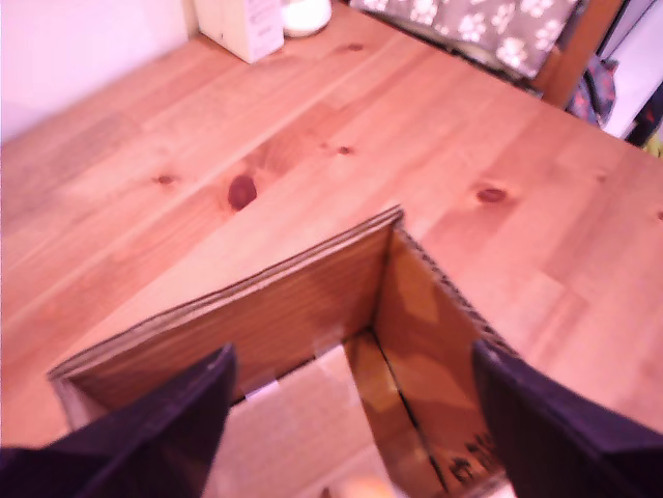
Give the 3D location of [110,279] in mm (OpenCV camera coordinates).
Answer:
(-176, 21, 369)

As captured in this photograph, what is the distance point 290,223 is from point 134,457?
33.2 cm

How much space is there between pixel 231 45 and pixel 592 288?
1.414ft

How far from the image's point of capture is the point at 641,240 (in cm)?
40.7

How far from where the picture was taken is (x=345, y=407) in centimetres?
31.8

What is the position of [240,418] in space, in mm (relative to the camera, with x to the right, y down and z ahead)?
(-63, 111, 313)

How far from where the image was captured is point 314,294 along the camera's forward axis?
0.22 meters

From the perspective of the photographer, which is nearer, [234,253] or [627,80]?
[234,253]

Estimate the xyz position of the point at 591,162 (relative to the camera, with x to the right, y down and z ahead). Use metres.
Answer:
(0.249, -0.088, 0.456)

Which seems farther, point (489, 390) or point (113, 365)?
point (113, 365)

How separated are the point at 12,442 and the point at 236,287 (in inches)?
9.13

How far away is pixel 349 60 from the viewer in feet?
1.74

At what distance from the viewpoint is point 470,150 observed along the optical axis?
460 millimetres

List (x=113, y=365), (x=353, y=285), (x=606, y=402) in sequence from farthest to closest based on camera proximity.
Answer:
1. (x=606, y=402)
2. (x=353, y=285)
3. (x=113, y=365)

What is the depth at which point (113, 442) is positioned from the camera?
7.9 cm

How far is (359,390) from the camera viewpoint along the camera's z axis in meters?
0.32

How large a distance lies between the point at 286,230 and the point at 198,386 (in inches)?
11.88

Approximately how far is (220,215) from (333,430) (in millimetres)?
204

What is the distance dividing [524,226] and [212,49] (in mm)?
387

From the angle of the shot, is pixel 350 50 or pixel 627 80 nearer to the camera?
pixel 350 50

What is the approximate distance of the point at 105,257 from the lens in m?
0.38

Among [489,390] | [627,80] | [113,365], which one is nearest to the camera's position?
[489,390]

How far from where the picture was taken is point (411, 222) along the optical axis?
0.41 m
